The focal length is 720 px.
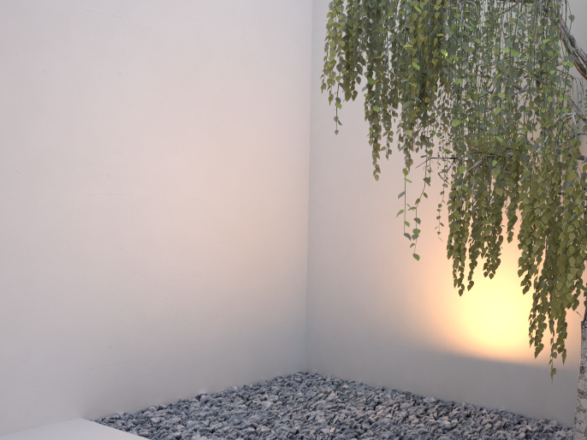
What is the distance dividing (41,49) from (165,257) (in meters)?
1.15

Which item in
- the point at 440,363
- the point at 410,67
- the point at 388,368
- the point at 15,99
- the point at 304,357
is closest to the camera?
the point at 410,67

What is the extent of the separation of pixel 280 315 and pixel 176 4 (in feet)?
6.25

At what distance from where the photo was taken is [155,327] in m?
4.32

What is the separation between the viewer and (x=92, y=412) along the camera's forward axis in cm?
411

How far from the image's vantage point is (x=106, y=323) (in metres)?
4.14

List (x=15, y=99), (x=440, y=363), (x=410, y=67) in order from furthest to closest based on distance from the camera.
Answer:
(x=440, y=363)
(x=15, y=99)
(x=410, y=67)

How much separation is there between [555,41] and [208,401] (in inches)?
120

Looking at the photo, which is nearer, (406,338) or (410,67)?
(410,67)

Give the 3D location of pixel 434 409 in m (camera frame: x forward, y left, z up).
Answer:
(3.95, -0.77, -1.06)

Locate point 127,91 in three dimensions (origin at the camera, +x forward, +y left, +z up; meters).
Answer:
(4.20, 0.80, 0.64)

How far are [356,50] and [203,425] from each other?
7.15 feet

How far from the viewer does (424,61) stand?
2611 mm

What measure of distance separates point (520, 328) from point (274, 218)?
1.79 m

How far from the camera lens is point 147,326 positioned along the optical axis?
4295mm

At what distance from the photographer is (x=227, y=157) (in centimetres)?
460

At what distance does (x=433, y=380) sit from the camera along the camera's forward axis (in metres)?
4.25

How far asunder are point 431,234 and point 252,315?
4.09ft

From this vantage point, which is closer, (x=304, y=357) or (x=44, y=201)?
(x=44, y=201)

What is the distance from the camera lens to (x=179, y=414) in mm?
4171

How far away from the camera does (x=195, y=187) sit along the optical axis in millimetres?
4467

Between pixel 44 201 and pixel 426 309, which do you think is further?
pixel 426 309

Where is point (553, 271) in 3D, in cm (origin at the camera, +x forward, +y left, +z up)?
(207, -76, -15)
